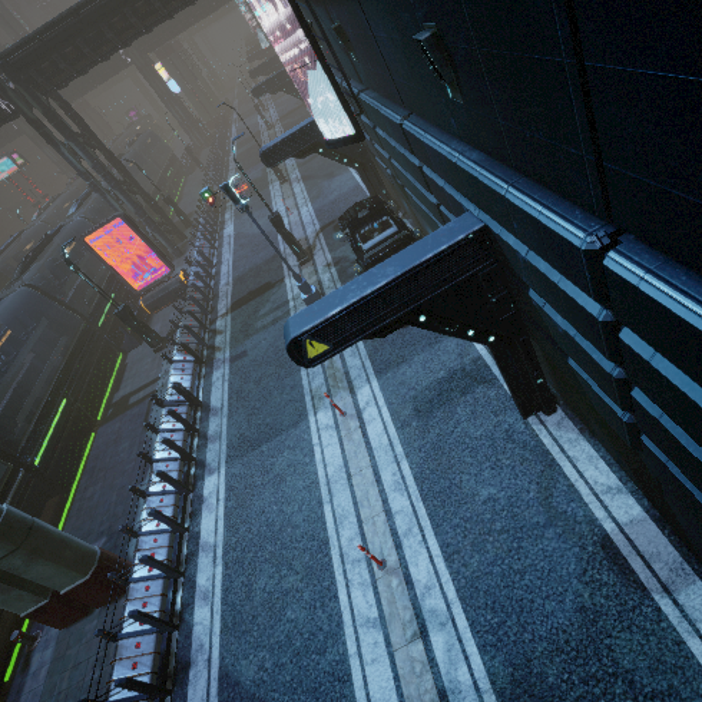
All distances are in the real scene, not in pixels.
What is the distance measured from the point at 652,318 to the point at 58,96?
31.6 meters

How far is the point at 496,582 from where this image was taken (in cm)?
807

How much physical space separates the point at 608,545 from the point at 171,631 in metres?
9.27

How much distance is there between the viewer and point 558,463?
879 cm

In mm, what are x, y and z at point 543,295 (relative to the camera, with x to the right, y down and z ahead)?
(2577, -740, 5849)

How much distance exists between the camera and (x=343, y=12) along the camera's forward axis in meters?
8.78

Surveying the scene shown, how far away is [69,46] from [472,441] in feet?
85.9

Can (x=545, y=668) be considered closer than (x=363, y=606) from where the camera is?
Yes

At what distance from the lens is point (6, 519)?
10.6 meters

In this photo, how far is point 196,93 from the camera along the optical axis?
57.5 meters

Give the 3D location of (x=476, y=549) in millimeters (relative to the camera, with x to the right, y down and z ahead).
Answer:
(2364, 3654, 8601)

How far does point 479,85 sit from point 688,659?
7.90m

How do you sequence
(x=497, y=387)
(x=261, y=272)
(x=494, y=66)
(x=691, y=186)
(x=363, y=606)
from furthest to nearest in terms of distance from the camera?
(x=261, y=272) > (x=497, y=387) > (x=363, y=606) > (x=494, y=66) > (x=691, y=186)

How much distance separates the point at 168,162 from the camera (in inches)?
1769

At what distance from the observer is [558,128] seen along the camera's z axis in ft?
11.7

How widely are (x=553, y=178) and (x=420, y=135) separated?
160 inches

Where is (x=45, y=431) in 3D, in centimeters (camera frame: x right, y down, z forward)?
(-1050, 273, 1720)

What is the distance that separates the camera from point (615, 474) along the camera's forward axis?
26.6 feet

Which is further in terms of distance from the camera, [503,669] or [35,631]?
[35,631]

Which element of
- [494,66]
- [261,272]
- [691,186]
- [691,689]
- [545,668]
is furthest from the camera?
[261,272]

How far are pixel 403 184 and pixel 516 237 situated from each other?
804cm

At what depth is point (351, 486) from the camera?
11.1m

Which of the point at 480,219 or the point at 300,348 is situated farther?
the point at 300,348
